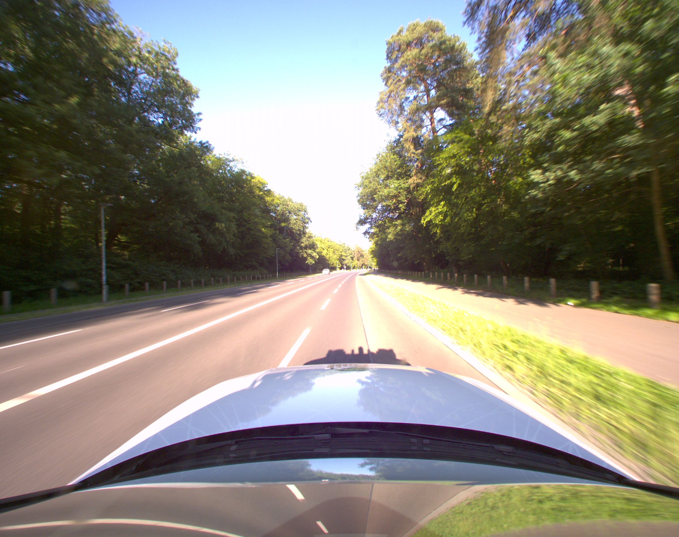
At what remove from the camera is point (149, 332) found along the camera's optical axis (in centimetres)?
637

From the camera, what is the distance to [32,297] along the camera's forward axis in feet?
43.3

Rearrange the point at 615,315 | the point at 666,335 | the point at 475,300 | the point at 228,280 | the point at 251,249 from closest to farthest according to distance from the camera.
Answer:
the point at 666,335 < the point at 615,315 < the point at 475,300 < the point at 228,280 < the point at 251,249

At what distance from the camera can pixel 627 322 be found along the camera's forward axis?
20.1ft

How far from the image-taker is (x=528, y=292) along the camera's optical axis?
11.7 m

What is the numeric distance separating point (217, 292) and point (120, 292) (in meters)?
7.17

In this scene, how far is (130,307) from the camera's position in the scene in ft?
33.9

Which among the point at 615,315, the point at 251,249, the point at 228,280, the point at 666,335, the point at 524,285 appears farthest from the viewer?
the point at 251,249

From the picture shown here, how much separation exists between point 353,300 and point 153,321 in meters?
7.65

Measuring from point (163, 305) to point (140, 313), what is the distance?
6.74 ft

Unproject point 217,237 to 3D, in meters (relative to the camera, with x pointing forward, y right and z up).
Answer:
(27.57, -13.74, 3.10)

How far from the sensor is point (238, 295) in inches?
576

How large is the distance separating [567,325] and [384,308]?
16.9 ft

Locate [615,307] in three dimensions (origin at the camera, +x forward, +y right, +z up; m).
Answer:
(7.64, 8.17, -1.20)

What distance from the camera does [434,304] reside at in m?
9.35

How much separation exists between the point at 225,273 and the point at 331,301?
24.1 metres

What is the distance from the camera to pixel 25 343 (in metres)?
5.40

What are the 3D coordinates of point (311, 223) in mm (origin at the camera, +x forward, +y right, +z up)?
(69540, -8859, 11641)

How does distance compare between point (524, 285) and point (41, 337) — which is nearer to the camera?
point (41, 337)

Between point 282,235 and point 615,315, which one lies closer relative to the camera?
point 615,315

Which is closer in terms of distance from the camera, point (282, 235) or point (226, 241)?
point (226, 241)

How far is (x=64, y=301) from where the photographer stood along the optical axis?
43.0 ft

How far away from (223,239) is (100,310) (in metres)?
21.4
